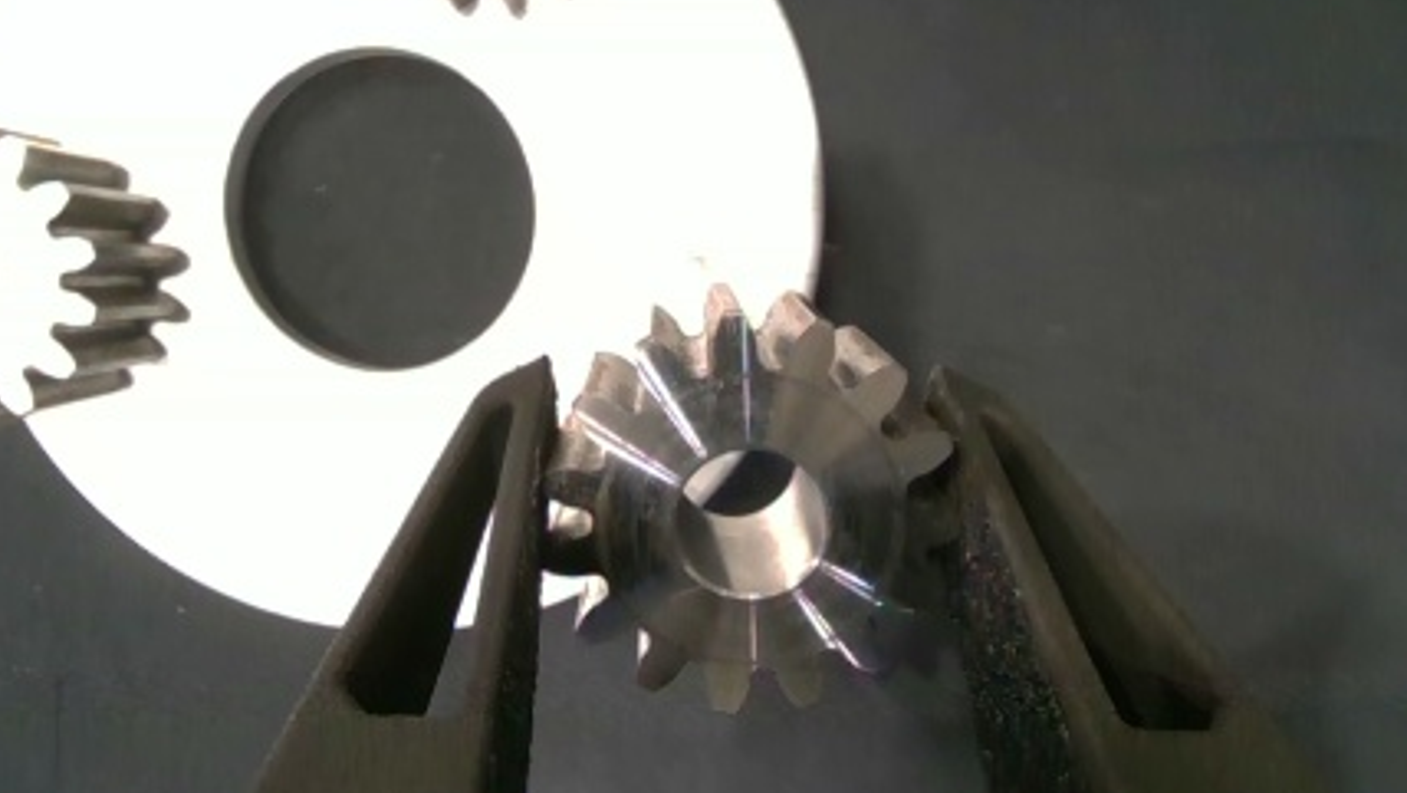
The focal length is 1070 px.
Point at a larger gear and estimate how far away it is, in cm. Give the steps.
Location: (774, 544)
Opposite edges: (683, 666), (801, 299)
Size in the image = sqrt((801 - 683)**2 + (666 - 299)**2) = 386 px
True size ~ 4.0 cm
Distance from the camera = focal length * true size / size in the image = 1070 * 4.0 / 386 = 11.1 cm
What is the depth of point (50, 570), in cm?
18.6
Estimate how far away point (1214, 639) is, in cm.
18.9
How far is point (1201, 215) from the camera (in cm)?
17.9
